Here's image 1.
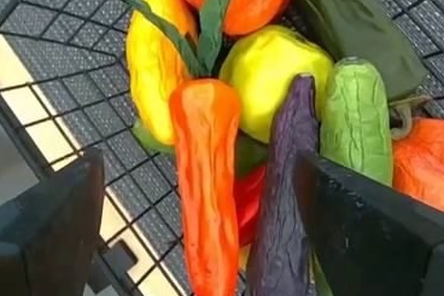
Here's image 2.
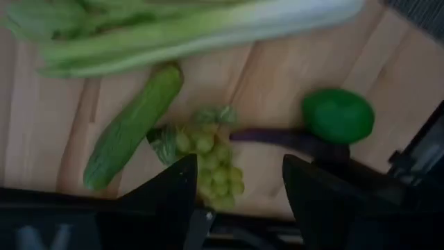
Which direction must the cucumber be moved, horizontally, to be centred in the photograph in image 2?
right
